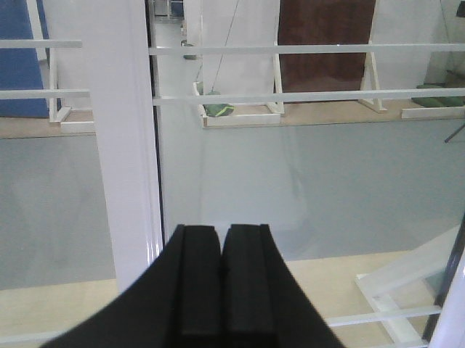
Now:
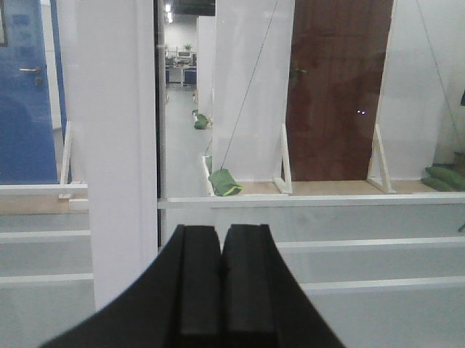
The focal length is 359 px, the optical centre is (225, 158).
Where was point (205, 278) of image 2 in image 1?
on the gripper
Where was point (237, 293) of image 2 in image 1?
on the gripper
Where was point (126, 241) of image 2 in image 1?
[115, 26]
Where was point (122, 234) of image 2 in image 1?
[111, 19]
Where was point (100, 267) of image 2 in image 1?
[93, 58]
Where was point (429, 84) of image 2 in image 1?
out of view
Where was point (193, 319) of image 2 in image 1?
on the gripper
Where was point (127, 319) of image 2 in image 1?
on the gripper
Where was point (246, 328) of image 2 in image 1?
on the gripper
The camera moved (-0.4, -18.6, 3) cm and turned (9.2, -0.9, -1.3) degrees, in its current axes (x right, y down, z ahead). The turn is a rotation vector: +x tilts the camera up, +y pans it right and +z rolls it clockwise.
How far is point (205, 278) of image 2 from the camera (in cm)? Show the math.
In image 1: it moves with the camera, so can't triangulate
Estimated depth ≈ 8.9 cm
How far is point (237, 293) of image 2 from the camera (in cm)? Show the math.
In image 1: it moves with the camera, so can't triangulate
Estimated depth ≈ 8.3 cm
